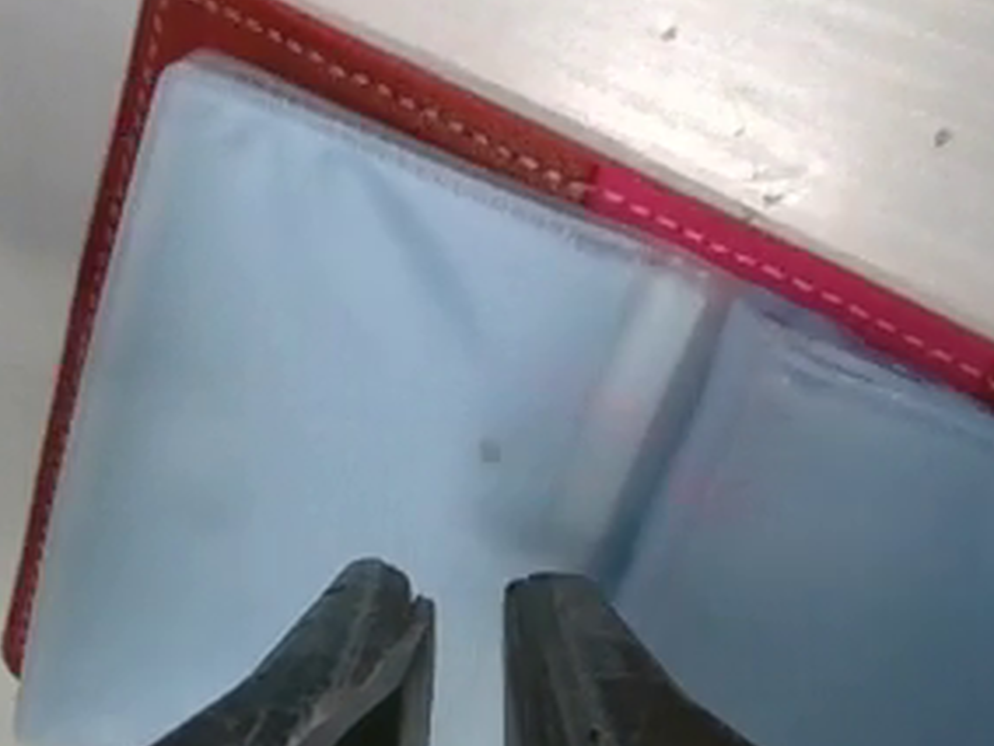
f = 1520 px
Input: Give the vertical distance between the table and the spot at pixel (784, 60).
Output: 0.0 cm
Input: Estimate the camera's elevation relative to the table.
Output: 14.5 cm
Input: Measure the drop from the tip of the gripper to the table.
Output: 2.5 cm
